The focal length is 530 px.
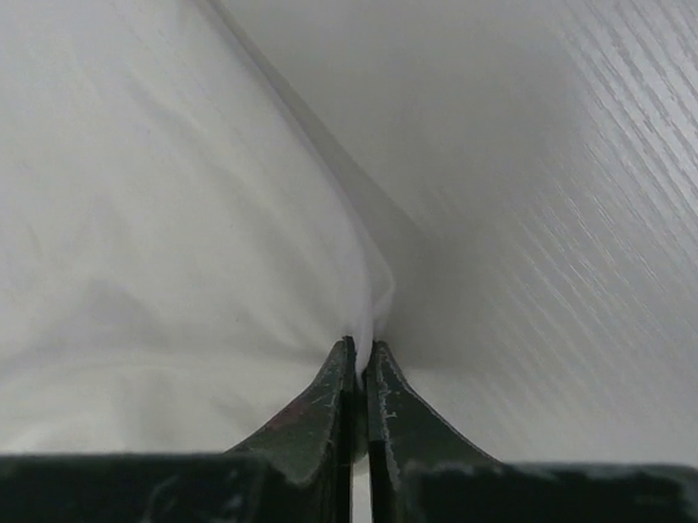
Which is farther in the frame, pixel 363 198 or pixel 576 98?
pixel 363 198

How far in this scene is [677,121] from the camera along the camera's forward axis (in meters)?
0.112

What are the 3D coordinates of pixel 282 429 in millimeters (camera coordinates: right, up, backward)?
(-10, -27, -84)

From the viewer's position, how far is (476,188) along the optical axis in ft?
0.425

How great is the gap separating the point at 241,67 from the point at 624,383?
0.128 m

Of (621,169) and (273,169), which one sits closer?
(621,169)

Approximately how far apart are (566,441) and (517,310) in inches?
1.58

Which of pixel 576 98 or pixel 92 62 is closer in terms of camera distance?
pixel 576 98

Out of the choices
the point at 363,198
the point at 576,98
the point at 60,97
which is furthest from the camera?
the point at 60,97

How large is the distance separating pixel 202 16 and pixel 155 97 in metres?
0.026

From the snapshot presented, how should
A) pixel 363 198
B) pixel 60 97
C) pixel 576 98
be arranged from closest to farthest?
1. pixel 576 98
2. pixel 363 198
3. pixel 60 97

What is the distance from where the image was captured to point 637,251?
12.1 cm

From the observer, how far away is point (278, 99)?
14.0cm

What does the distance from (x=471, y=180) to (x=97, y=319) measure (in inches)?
5.03

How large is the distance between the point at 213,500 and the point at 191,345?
0.468 ft

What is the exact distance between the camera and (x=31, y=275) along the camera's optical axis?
0.603ft

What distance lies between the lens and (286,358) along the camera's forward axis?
0.522 feet

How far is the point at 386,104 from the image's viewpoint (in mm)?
131

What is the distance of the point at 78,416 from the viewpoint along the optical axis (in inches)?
7.54

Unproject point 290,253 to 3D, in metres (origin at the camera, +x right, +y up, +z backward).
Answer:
(-0.016, 0.002, -0.149)

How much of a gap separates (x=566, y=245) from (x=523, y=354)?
0.103 ft

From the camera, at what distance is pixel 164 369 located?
0.573 ft

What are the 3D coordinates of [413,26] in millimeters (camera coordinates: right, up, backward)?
(15, 55, -125)
